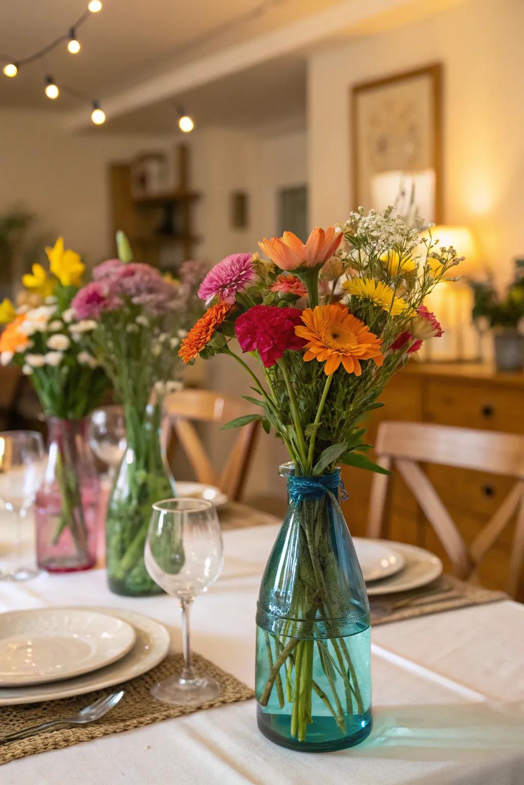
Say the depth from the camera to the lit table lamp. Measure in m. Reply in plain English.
The distance between the lens and the lit table lamp is 3.68 m.
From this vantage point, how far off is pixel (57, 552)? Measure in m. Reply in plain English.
Measured from the camera, pixel (57, 552) is 1.76 m away.
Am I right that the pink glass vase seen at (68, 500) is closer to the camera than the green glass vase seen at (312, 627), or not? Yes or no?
No.
